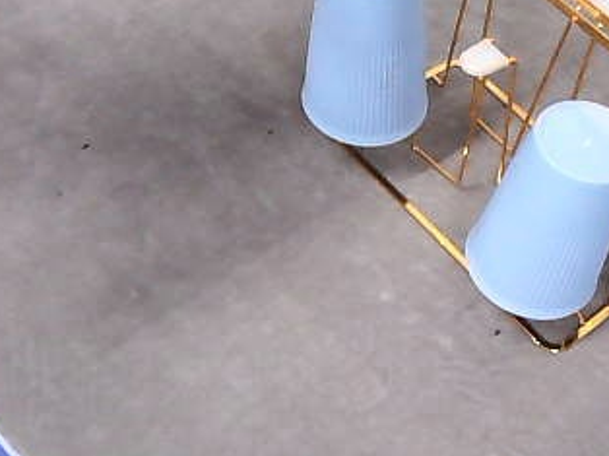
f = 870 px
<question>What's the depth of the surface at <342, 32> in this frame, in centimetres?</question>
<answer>That's 49.4 centimetres.</answer>
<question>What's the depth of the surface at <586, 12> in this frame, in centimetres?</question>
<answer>That's 46.2 centimetres.</answer>
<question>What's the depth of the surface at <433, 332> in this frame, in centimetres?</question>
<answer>That's 52.9 centimetres.</answer>
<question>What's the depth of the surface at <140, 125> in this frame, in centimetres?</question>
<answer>That's 62.0 centimetres.</answer>
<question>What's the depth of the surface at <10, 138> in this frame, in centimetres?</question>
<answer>That's 61.0 centimetres.</answer>
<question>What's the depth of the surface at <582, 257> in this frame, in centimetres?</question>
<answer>That's 45.6 centimetres.</answer>
